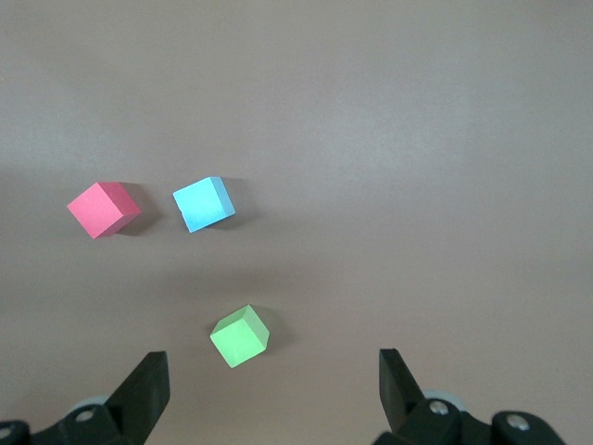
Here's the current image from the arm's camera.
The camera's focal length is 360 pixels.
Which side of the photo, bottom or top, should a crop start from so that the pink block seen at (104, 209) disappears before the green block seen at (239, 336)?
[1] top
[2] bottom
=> [1] top
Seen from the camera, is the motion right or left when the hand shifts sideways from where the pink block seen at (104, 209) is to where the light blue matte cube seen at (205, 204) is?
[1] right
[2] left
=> [1] right
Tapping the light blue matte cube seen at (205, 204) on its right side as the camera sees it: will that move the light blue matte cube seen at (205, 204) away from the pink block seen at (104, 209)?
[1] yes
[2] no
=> [2] no
